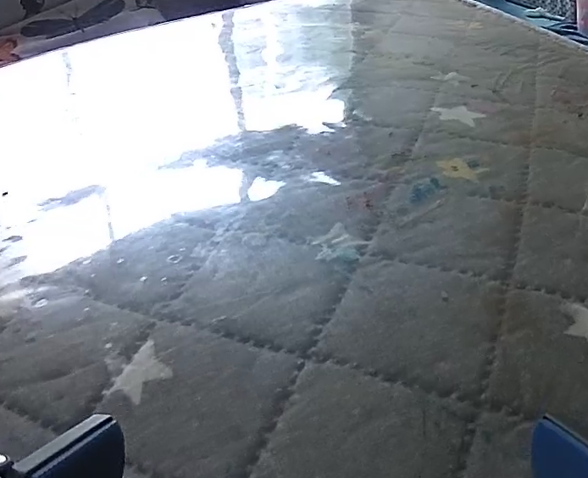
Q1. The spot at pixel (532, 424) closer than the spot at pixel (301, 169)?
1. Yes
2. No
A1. 1.

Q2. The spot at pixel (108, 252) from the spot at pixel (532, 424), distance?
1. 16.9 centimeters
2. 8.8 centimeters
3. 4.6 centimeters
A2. 1.

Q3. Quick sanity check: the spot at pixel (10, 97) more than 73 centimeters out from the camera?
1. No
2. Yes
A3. 1.

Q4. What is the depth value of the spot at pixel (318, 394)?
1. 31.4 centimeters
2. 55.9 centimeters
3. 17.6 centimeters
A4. 3.

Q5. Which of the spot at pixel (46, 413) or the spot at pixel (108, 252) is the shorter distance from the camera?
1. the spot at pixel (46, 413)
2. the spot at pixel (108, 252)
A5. 1.

